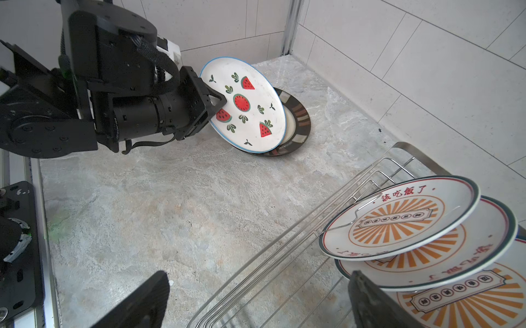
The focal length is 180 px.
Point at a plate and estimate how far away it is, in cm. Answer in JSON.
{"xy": [249, 122], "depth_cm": 38.5}
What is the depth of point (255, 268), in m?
0.289
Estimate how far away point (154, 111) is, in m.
0.235
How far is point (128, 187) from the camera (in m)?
0.335
